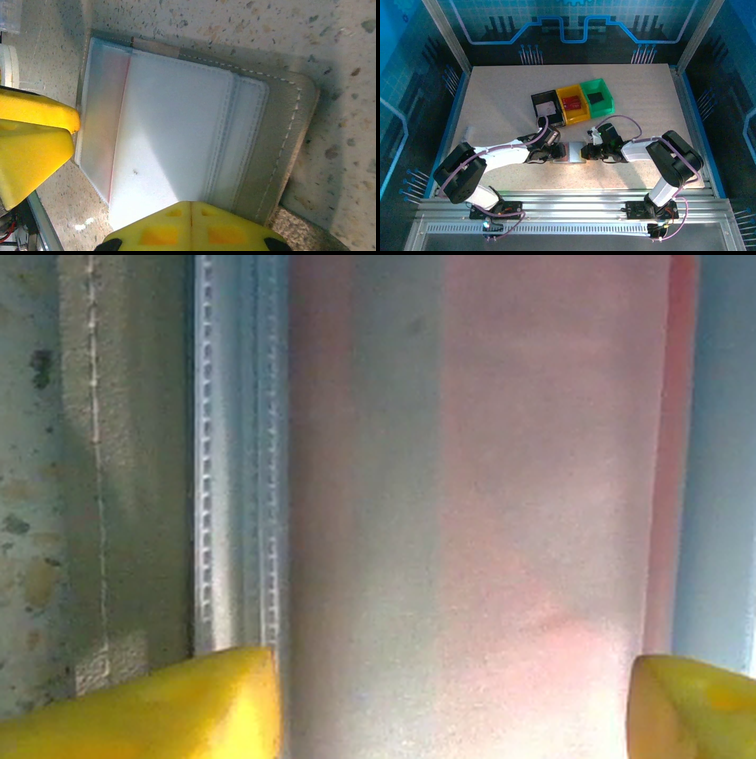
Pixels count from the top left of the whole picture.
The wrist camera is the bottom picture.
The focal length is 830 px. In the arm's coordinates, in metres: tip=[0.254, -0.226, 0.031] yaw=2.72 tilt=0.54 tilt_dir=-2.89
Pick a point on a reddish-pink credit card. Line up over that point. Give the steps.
Reddish-pink credit card: pixel (547, 419)
Spot straight below the gripper: (411, 655)
Offset right in the image ≈ 0.019 m
Offset up in the image ≈ 0.028 m
Image right, in the arm's axes = (cos(yaw), sin(yaw)) = (cos(2.72), sin(2.72)) = (-0.912, 0.409)
Image up, in the arm's axes = (-sin(yaw), cos(yaw)) = (-0.409, -0.912)
Move = offset right * image right + offset up * image up = 0.019 * (-0.912, 0.409) + 0.028 * (-0.409, -0.912) = (-0.029, -0.018) m
New position = tip + move = (0.254, -0.226) + (-0.029, -0.018) = (0.225, -0.244) m
Distance to move = sqrt((-0.029)^2 + (-0.018)^2) = 0.034 m
Lined up before moving (within 0.02 m)? 0.034 >= 0.02, so no
